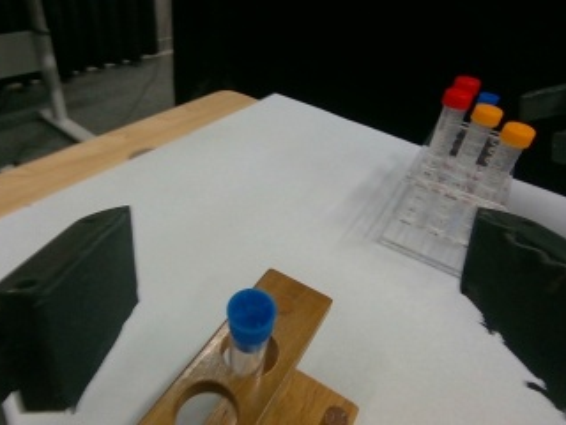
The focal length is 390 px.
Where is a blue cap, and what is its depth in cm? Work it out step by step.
Position in the image: (252, 307)
Edge pixels: (252, 289), (252, 344)
Size in pixels = 344 - 289 = 55 px
Physical size ≈ 1.8 cm
Distance from the camera = focal length × physical size / size in pixels = 390 × 1.8 / 55 = 12.8 cm
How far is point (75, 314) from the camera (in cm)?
7.3
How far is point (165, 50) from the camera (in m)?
2.669
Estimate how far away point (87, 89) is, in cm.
206.5
